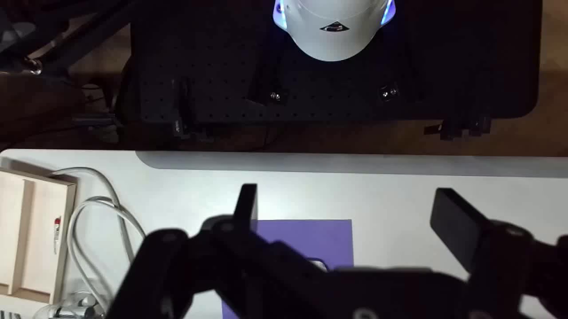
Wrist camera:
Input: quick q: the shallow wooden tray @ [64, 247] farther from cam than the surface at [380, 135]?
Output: no
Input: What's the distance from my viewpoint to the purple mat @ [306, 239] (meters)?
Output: 0.611
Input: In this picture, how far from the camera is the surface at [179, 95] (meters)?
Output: 0.559
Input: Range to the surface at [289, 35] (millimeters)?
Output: 554
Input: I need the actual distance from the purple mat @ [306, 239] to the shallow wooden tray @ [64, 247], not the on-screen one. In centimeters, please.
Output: 48.6
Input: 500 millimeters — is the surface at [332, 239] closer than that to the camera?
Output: no
